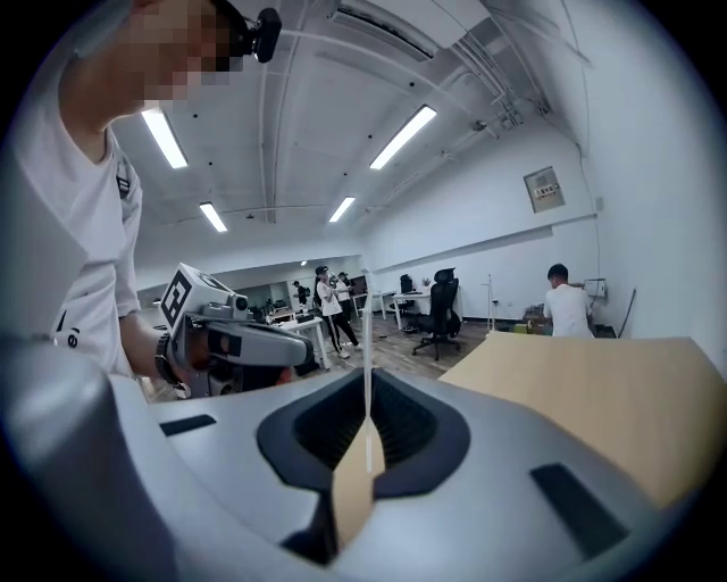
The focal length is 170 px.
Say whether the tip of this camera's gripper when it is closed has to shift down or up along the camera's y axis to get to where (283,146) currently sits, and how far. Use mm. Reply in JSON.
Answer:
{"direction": "up", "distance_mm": 2259}

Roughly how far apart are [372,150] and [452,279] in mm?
2621

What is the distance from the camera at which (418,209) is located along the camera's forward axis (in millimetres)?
3545

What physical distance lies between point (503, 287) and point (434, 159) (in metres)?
2.578

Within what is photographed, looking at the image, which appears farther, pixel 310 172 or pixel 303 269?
pixel 303 269

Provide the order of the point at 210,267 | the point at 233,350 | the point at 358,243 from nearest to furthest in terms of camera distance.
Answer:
the point at 233,350 → the point at 210,267 → the point at 358,243

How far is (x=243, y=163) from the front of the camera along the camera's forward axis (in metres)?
2.218

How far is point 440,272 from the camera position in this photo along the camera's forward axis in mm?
1934

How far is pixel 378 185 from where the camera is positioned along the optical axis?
371.1 cm

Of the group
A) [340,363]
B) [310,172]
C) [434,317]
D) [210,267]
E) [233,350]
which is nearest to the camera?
[233,350]

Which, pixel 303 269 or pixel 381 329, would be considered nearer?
pixel 381 329

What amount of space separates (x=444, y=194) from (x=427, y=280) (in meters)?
1.784

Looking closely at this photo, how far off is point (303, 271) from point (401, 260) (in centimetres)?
312.3

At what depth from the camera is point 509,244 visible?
2.226 meters

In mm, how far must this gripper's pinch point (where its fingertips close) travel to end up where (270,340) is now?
84

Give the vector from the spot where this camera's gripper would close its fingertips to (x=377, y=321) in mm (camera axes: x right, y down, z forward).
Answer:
(247, 857, 4581)

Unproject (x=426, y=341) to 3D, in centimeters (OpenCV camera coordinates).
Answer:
(87.4, 81.1, 247.1)

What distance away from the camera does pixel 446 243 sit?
317.1 centimetres

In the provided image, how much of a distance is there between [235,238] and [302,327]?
3.893m

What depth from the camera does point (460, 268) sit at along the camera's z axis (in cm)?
310.7

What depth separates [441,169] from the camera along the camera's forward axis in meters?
2.801

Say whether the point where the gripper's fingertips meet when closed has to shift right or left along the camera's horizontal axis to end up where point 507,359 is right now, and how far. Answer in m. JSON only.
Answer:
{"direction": "right", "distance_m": 0.556}

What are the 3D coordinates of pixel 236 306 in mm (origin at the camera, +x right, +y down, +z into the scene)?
(-153, 21, 169)

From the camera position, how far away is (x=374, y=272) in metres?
5.761

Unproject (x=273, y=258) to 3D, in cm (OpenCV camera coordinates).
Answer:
(-280.2, -87.0, 458.4)

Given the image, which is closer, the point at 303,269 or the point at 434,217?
the point at 434,217

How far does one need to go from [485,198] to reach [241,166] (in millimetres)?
4262
